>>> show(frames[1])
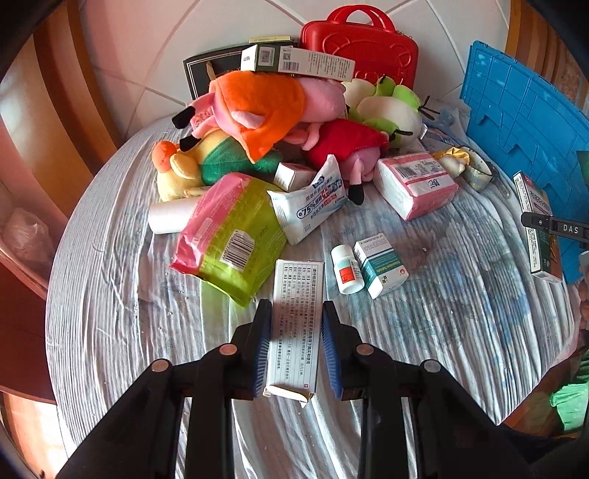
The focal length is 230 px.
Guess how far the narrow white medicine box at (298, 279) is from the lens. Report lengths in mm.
The camera is 124 mm from the narrow white medicine box at (298, 279).

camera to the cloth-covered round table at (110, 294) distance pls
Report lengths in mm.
Roughly 223 mm from the viewpoint.

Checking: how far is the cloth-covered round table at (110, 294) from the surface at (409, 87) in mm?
Close to 706 mm.

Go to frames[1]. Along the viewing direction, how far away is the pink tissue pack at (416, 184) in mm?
243 mm from the camera.

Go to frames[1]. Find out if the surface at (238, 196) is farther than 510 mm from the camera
no

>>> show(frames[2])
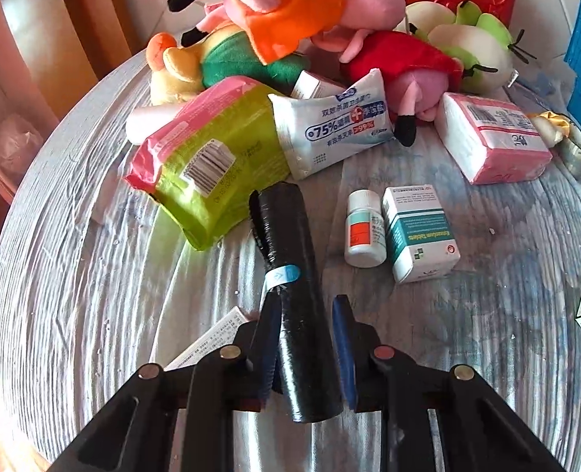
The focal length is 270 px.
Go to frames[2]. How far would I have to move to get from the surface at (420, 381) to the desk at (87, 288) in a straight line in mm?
Somewhere around 234 mm.

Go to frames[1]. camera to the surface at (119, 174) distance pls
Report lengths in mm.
I'd say 360 mm.

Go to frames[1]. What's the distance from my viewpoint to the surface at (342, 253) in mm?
It's roughly 223 mm from the lens.

